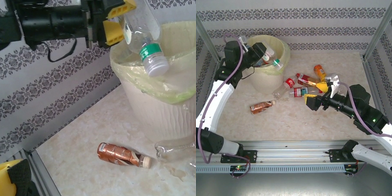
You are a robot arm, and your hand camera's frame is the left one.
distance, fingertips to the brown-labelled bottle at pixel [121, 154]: 0.430m
